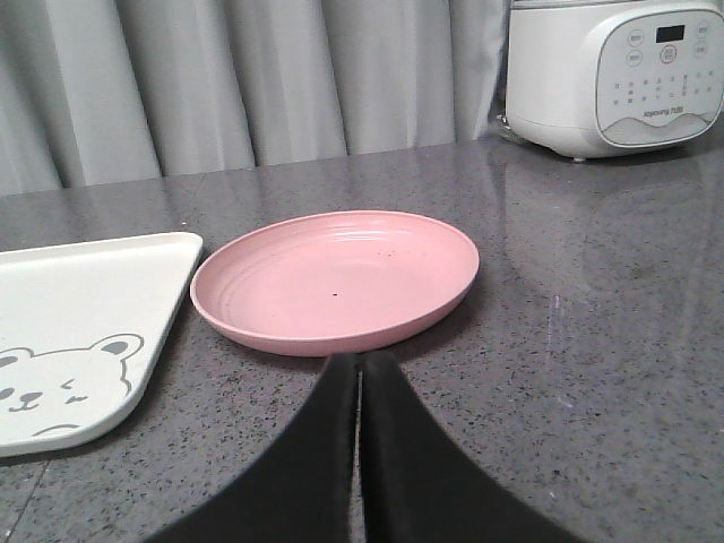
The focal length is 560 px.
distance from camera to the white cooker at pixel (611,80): 0.573 meters.
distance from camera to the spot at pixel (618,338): 0.328 meters.
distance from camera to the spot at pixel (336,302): 0.385 meters.
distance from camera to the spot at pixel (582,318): 0.351 meters.
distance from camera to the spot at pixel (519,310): 0.366 meters.
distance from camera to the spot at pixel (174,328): 0.384 meters.
